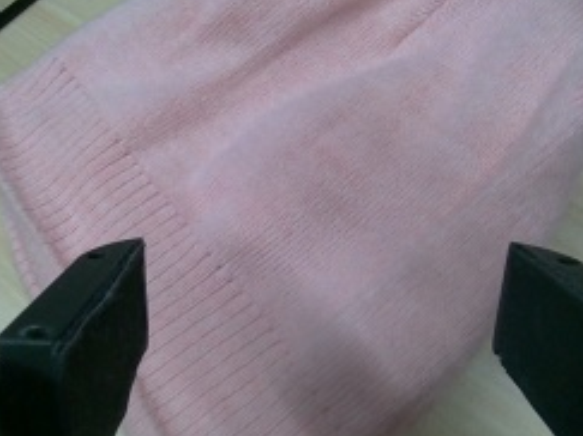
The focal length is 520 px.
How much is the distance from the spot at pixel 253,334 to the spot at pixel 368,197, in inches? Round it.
I'd say 2 inches.

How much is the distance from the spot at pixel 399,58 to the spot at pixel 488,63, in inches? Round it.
I'd say 1 inch.

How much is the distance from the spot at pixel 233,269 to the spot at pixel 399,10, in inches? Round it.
I'd say 4 inches.

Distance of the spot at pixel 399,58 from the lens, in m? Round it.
About 0.18 meters.

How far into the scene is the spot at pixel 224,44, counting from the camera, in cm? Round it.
Estimated at 19 centimeters.

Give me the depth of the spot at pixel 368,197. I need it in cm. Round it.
About 16 centimeters.

